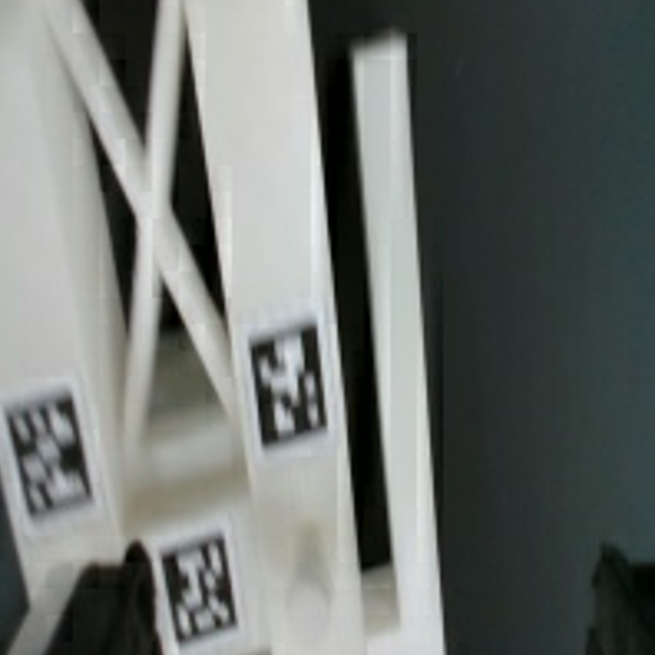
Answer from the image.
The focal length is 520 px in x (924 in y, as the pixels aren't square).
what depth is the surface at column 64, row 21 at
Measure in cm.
14.1 centimetres, roughly.

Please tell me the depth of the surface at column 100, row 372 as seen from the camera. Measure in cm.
15.6 centimetres, roughly.

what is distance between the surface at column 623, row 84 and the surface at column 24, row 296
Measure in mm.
That's roughly 245 millimetres.

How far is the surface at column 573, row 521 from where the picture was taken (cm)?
28.3 centimetres from the camera.

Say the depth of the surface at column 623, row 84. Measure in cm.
About 23.8 centimetres.

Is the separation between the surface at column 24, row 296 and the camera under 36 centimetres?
yes

